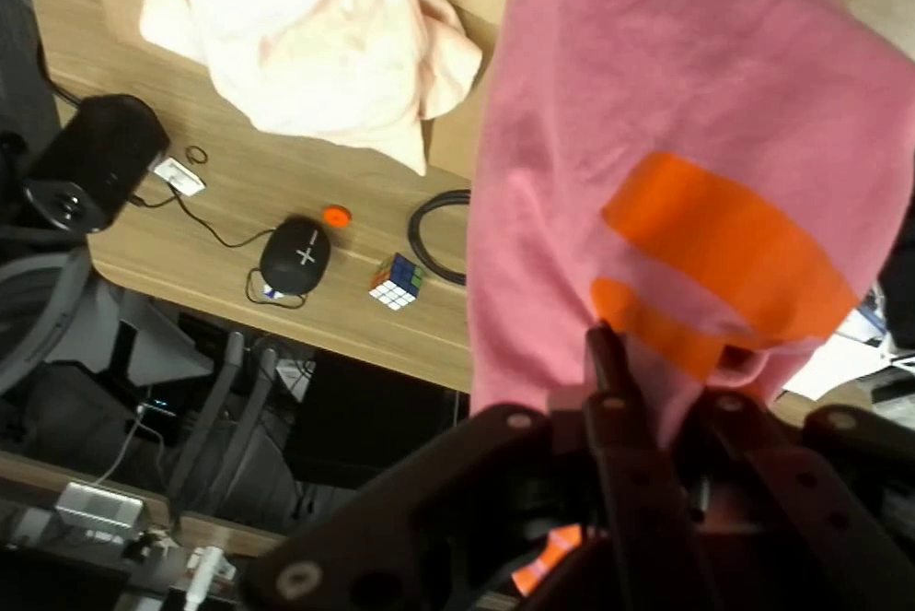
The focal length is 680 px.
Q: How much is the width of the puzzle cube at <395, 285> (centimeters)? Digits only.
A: 7.5
